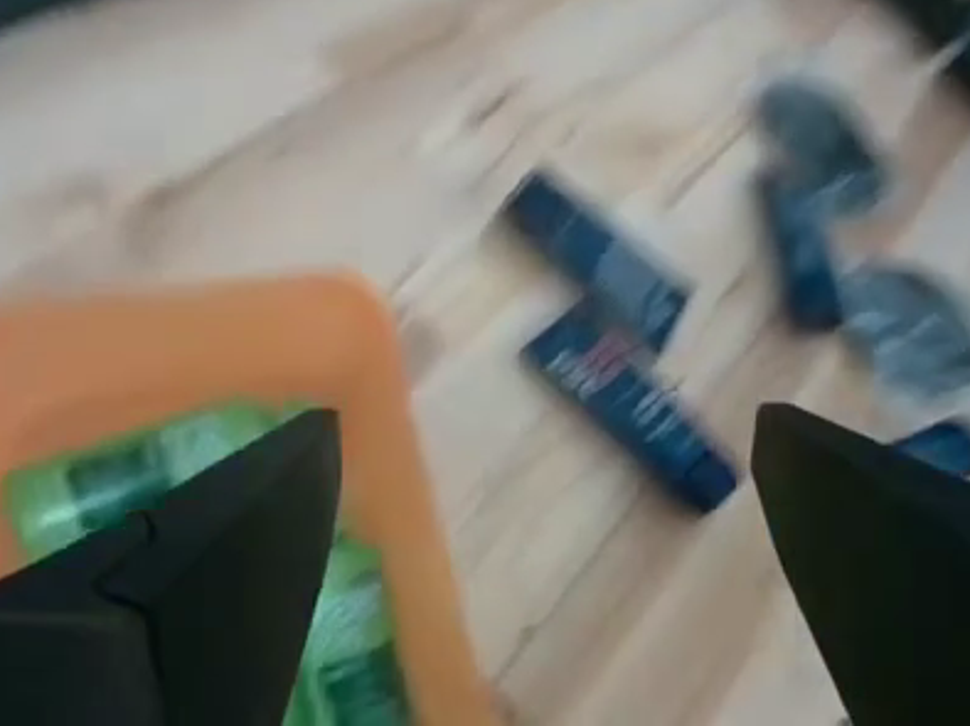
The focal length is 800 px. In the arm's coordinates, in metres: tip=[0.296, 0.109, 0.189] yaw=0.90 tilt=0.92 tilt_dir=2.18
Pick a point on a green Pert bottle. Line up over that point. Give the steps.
Green Pert bottle: at (363, 663)
Spot straight below the gripper: (314, 621)
Gap right in the image ≈ 0.012 m
Gap up in the image ≈ -0.015 m
Image right, in the arm's axes = (cos(yaw), sin(yaw)) = (cos(0.90), sin(0.90)) = (0.622, 0.783)
Image up, in the arm's axes = (-sin(yaw), cos(yaw)) = (-0.783, 0.622)
Move = gap right × image right + gap up × image up = 0.012 × (0.622, 0.783) + (-0.015) × (-0.783, 0.622) = (0.019, 0.000) m
Target = tip + move = (0.296, 0.109) + (0.019, 0.000) = (0.315, 0.109) m
Length of the move = √(0.019² + 0.000²) = 0.019 m
Lined up already (within 0.02 m)? 0.019 < 0.02, so yes
